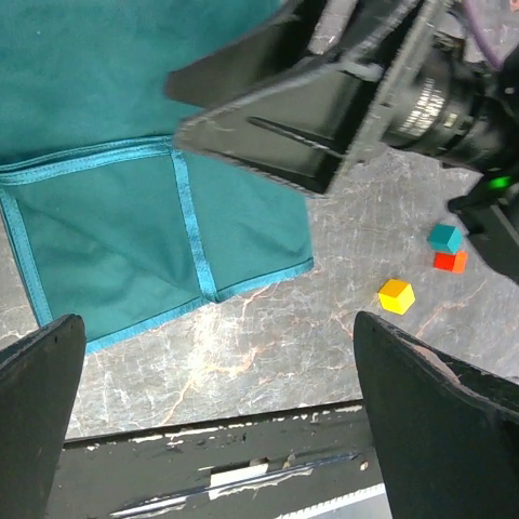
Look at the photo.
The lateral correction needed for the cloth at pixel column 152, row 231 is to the left.
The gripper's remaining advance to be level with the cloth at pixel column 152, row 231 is 15.5 centimeters.
